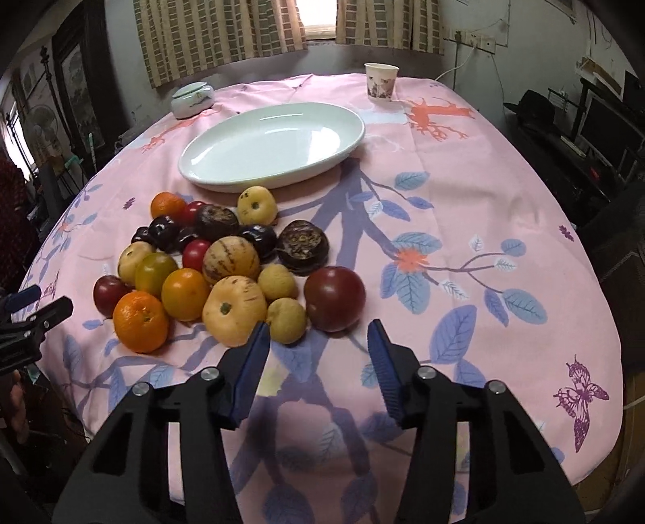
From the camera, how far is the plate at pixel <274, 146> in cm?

31.8 cm

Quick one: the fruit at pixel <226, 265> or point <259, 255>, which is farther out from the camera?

point <259, 255>

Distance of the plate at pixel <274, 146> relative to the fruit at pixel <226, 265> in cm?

23.0 cm

